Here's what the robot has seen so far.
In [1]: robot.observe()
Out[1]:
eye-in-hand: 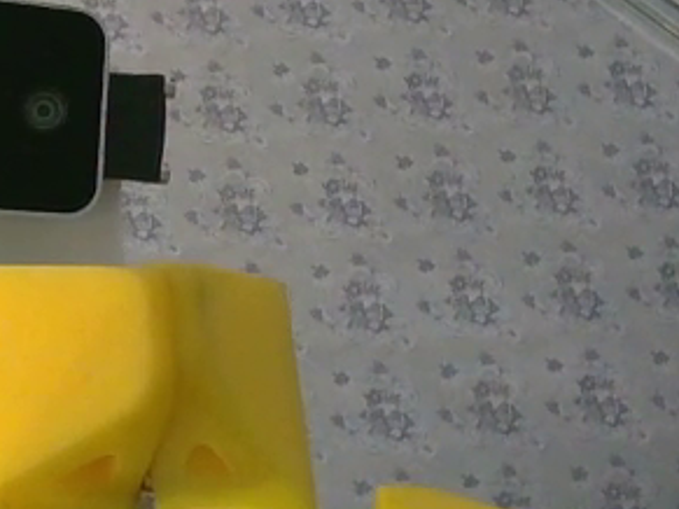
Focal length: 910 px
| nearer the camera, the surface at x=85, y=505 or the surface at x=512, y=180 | the surface at x=85, y=505 |
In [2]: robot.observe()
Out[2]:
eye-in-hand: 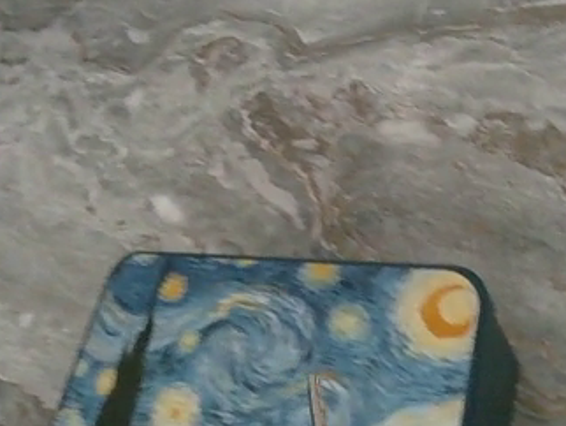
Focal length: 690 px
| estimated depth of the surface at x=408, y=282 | 0.246 m |
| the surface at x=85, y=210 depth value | 0.470 m |
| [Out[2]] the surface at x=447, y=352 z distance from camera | 0.226 m |
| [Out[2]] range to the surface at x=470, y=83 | 0.377 m |
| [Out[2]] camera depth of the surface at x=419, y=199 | 0.354 m |
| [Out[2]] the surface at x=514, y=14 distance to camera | 0.387 m |
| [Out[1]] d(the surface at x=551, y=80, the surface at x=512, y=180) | 0.095 m |
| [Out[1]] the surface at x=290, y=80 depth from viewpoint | 0.774 m |
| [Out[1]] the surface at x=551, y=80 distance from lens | 0.809 m |
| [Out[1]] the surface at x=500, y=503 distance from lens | 0.771 m |
